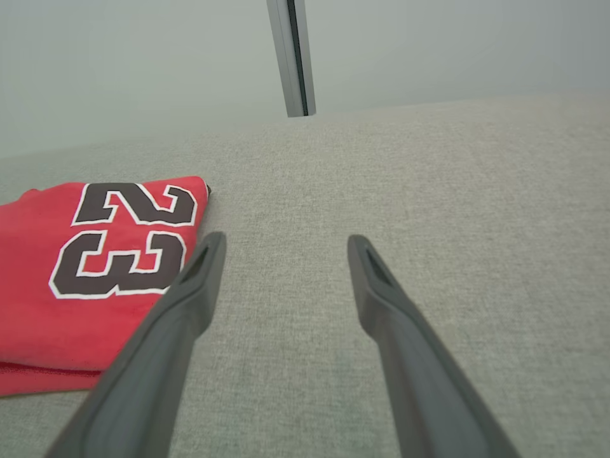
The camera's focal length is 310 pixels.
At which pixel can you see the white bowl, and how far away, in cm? I don't see a white bowl.
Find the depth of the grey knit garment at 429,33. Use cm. There isn't a grey knit garment in this view.
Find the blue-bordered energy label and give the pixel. I don't see the blue-bordered energy label anywhere in the frame.
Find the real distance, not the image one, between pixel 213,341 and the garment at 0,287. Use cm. The garment at 0,287 lies at a distance from pixel 213,341 of about 13.2 centimeters.
